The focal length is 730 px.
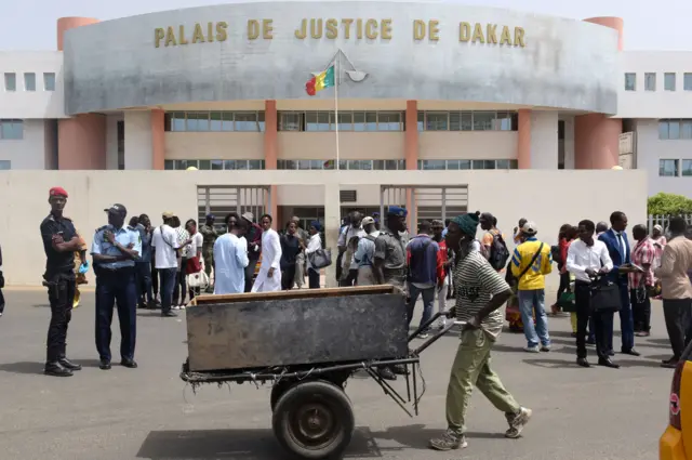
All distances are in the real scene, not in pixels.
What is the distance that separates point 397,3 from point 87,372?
26.5 m

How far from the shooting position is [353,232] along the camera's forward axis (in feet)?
38.9

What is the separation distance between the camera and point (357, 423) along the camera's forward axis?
6.14 m

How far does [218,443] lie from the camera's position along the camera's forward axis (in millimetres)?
5648

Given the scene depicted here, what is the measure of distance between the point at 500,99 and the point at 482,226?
23385 millimetres

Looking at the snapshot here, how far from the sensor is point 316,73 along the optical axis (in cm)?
3130

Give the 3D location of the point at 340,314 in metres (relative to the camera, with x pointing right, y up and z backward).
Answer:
(-0.04, -0.61, -5.24)

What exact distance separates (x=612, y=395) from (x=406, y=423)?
242cm

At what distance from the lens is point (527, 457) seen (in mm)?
5305

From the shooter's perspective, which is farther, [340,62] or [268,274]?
[340,62]

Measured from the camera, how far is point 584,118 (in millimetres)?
39875

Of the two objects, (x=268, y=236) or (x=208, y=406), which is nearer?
(x=208, y=406)

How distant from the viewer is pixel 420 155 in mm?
35750

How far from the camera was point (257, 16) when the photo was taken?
3169cm

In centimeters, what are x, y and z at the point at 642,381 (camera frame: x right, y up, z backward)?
(323, -165, -791)

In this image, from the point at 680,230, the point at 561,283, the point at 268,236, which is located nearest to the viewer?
the point at 680,230

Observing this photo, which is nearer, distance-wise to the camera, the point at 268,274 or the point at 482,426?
the point at 482,426

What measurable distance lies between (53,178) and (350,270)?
36.6 ft

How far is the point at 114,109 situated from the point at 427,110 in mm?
15185

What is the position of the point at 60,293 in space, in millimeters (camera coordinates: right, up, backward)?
(-3111, -694, -7898)

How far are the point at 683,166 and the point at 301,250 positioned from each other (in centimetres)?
3799

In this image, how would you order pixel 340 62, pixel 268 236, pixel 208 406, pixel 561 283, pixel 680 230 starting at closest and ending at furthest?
pixel 208 406
pixel 680 230
pixel 268 236
pixel 561 283
pixel 340 62

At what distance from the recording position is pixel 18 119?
4238cm
